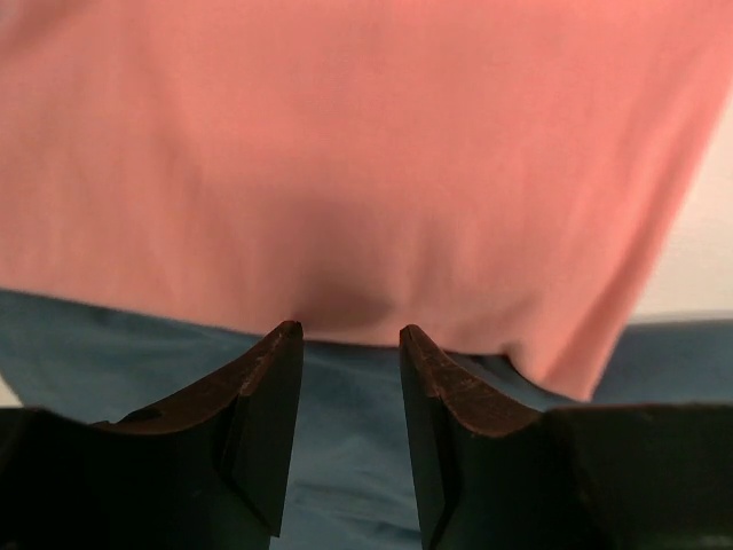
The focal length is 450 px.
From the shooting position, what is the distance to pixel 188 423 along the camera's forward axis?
0.069 m

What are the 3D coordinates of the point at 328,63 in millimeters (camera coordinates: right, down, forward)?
(-11, -60, 122)

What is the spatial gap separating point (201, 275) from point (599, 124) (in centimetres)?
13.4

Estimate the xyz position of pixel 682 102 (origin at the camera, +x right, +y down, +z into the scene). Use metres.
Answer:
(0.093, -0.053, 0.131)

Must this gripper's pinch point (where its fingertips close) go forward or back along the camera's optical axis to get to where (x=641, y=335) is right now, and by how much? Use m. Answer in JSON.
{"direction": "forward", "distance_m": 0.040}

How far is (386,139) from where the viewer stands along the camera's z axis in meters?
0.132

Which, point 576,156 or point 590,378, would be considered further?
point 590,378

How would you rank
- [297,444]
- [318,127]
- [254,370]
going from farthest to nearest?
1. [297,444]
2. [318,127]
3. [254,370]

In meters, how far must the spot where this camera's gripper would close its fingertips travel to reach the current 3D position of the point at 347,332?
0.017

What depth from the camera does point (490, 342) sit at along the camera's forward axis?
167mm

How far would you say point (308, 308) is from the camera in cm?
15.8

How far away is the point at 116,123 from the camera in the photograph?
12.6 cm

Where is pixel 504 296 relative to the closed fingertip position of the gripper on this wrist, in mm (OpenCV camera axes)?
(52, -11, 5)

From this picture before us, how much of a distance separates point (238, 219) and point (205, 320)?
4.0cm

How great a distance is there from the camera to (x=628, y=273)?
15.2cm

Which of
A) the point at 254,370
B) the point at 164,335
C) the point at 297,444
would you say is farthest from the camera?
the point at 297,444

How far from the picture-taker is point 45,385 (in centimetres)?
16.8

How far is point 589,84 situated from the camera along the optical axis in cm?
12.9

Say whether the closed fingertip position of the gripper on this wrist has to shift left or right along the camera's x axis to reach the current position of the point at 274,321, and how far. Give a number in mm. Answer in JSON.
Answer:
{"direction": "left", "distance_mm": 28}

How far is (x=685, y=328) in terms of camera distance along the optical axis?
0.192 metres

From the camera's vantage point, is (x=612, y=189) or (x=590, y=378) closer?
(x=612, y=189)

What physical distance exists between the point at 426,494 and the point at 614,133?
0.118 meters

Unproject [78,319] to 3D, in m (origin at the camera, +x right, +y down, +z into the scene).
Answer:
(-0.102, 0.013, 0.155)

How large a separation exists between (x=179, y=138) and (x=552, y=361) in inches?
5.79

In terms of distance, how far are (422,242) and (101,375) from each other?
12.9cm

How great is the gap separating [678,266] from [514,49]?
0.123 metres
